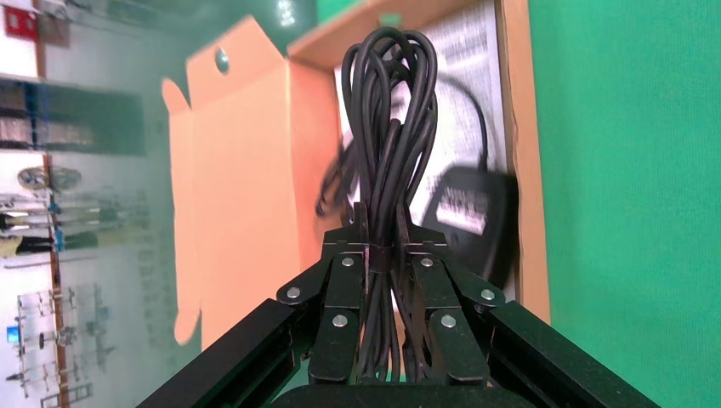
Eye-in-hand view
### Which sits further from the lens, the point at <520, 114> or the point at <377, 162>?
the point at <520, 114>

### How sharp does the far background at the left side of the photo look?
Somewhat blurry and hazy.

### Guess how far the spot located at <471, 213> is from the lens.
233 mm

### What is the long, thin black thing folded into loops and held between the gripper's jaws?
It is a bundled black cable.

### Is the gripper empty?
No, the gripper is holding something between its jaws.

### Compute the depth of the point at <309, 293> in camera coordinates.
109 mm

